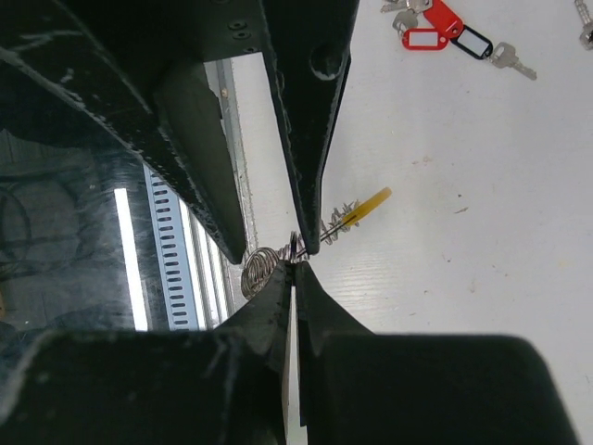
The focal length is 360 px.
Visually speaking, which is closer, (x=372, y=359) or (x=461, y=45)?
(x=372, y=359)

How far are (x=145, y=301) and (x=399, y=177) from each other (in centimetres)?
34.2

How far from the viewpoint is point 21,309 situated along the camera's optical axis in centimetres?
47.2

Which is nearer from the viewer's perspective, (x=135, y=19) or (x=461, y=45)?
(x=135, y=19)

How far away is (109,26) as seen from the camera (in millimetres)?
71

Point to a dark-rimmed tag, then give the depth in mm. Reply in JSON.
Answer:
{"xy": [473, 44], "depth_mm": 376}

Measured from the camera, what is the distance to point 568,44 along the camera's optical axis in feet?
1.205

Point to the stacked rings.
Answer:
(257,273)

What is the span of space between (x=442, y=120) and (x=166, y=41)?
35.6 centimetres

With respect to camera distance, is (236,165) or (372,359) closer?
(372,359)

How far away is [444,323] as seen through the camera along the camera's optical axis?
1.326 feet

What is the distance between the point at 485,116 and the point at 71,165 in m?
0.491

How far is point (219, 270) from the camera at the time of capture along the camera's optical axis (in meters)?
0.435

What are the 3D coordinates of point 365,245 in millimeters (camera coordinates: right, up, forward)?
(77, -23, 409)

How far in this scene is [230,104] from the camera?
416mm

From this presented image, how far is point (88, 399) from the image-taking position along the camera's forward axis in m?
0.030

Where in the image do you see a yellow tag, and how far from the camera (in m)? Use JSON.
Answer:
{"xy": [367, 205], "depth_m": 0.405}

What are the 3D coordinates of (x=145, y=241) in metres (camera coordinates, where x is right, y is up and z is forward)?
(-0.187, -0.020, 0.444)

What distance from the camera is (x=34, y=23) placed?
66mm

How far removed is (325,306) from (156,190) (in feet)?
1.283
